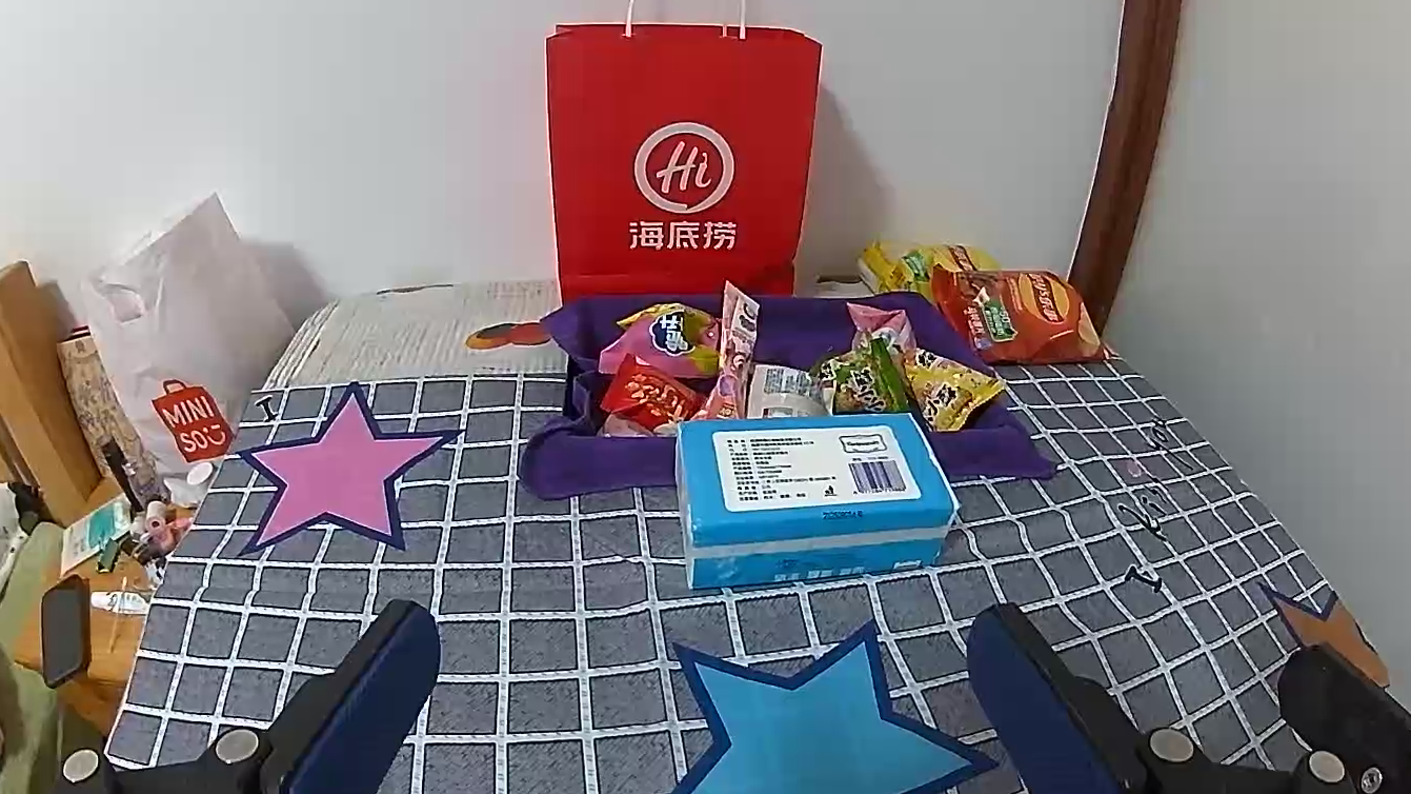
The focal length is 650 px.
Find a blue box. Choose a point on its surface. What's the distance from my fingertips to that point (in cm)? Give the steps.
Where the fingertips would meet: at (700, 592), depth: about 13.1 cm
Blue box: at (833, 493), depth: about 35.2 cm
Ahead = object depth - fingertip depth = 35.2 - 13.1 = 22.1 cm
Right of the fingertips: about 7.4 cm
Down from the fingertips: about 0.4 cm
Total distance = sqrt(ahead^2 + right^2 + down^2) = sqrt(22.1^2 + 7.4^2 + 0.4^2) = 23.3 cm
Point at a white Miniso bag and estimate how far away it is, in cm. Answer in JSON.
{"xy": [185, 322], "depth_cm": 46.3}
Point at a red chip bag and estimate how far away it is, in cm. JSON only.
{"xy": [1015, 317], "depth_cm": 57.0}
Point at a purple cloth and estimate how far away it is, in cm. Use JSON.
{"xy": [565, 459], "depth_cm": 41.1}
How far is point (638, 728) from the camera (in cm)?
28.7
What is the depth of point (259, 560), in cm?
34.4
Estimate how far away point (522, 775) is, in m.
0.260
